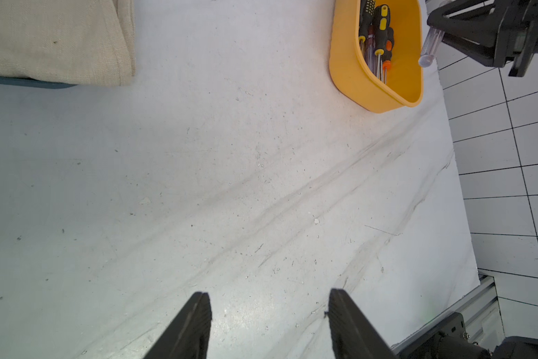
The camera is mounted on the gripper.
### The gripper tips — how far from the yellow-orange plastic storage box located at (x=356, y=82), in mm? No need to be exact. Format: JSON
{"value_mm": 317}

